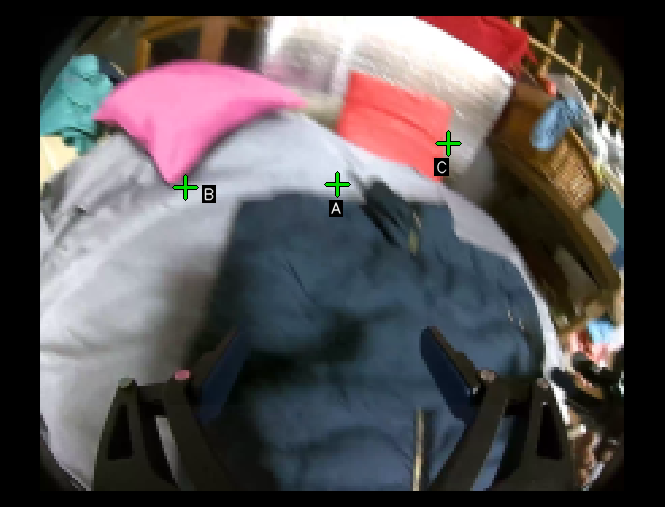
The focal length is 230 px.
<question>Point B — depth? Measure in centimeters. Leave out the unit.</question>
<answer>29.0</answer>
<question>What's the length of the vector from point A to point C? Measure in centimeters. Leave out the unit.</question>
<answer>68.5</answer>
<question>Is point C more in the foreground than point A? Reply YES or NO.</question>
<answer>NO</answer>
